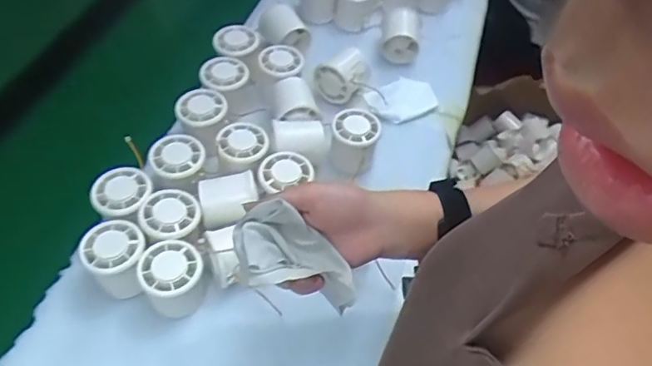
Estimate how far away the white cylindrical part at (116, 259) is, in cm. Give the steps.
Endpoints: (115, 219), (115, 298)
True size ≈ 7.4 cm
Apparent size = 298 - 219 = 79 px
Focal length ≈ 530 px
Distance = focal length * true size / apparent size = 530 * 7.4 / 79 = 49.6 cm
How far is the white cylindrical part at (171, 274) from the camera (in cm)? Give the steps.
Endpoints: (172, 239), (172, 318)
True size ≈ 7.3 cm
Apparent size = 318 - 239 = 79 px
Distance = focal length * true size / apparent size = 530 * 7.3 / 79 = 49.0 cm
